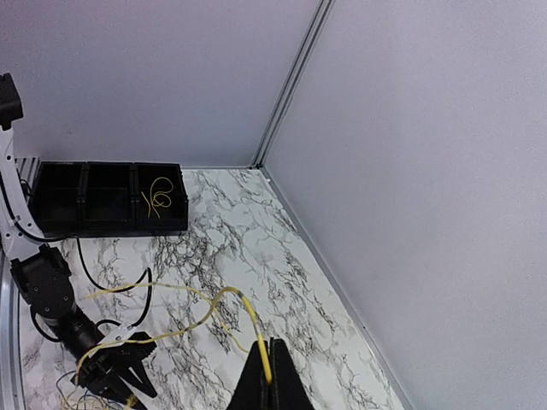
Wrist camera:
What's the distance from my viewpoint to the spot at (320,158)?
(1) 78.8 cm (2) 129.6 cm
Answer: (1)
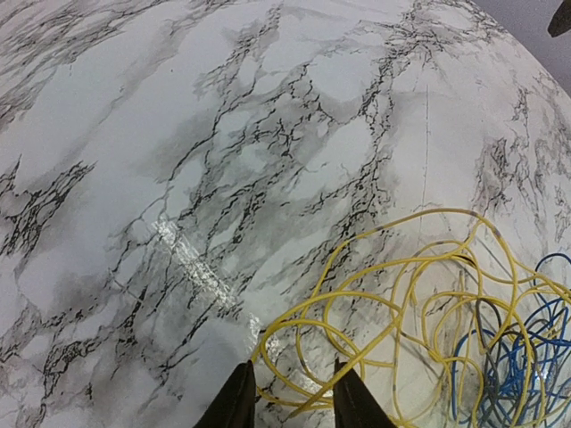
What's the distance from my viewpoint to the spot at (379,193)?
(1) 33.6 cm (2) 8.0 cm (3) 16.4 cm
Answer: (3)
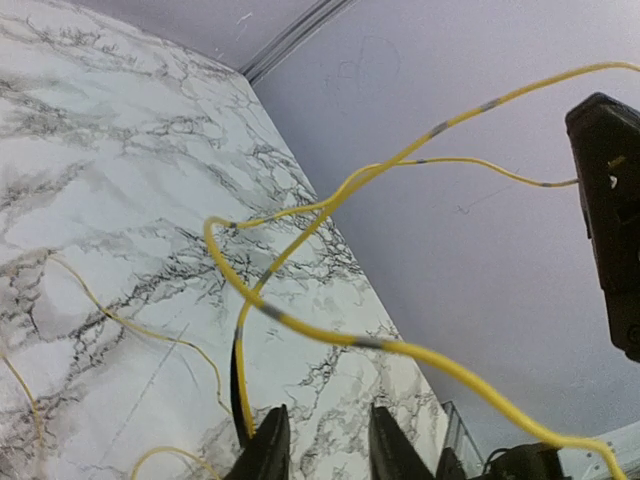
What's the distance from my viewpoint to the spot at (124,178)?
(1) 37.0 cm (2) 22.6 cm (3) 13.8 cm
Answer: (2)
